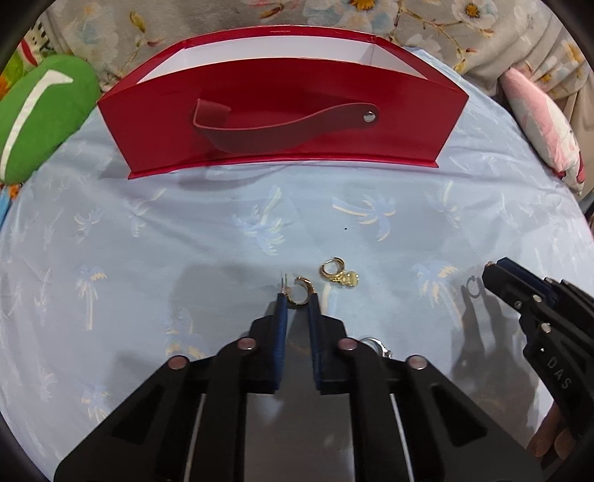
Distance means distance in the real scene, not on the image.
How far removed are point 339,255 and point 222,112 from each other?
0.422 ft

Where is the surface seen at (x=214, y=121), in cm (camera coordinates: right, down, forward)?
(-5.8, -8.3, 13.7)

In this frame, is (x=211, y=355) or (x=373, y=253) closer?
(x=211, y=355)

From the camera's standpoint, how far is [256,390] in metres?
0.07

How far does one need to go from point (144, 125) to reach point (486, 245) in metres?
0.31

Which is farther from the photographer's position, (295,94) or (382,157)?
(382,157)

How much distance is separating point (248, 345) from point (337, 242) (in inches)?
3.73

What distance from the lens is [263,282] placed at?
0.14m

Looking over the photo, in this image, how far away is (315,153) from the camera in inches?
7.56

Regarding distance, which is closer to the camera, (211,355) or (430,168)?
(211,355)

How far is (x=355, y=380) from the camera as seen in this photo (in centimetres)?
6.0

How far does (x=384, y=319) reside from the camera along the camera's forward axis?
12.5 cm

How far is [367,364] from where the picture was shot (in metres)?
0.07

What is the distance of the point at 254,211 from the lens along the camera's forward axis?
0.527 ft

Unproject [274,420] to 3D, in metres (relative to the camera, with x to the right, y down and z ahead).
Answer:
(-0.012, 0.096, 0.094)

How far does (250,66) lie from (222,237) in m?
0.12

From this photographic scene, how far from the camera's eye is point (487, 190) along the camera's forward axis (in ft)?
0.64
